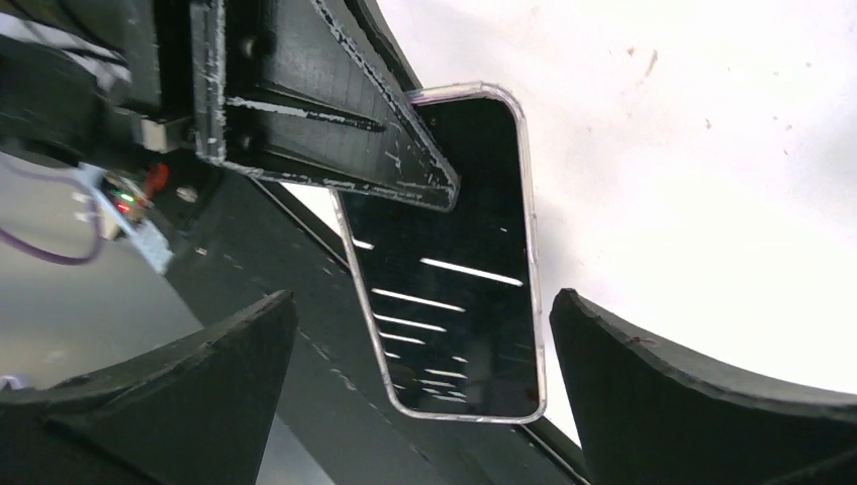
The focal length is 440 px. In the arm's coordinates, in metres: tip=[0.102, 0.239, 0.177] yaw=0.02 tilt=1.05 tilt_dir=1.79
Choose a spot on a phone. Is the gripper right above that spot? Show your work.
Phone: at (445, 273)
Where the gripper would land: (451, 299)
Gap right in the image ≈ -0.001 m
Gap up in the image ≈ 0.010 m
Image right, in the arm's axes = (cos(yaw), sin(yaw)) = (cos(0.02), sin(0.02)) = (1.000, 0.020)
Image up, in the arm's axes = (-sin(yaw), cos(yaw)) = (-0.020, 1.000)
Move = gap right × image right + gap up × image up = -0.001 × (1.000, 0.020) + 0.010 × (-0.020, 1.000) = (-0.001, 0.010) m
Goal = tip + move = (0.102, 0.239) + (-0.001, 0.010) = (0.101, 0.249) m
Distance to move = √((-0.001)² + 0.010²) = 0.010 m
Lined up (within 0.02 m)? 0.010 < 0.02, so yes
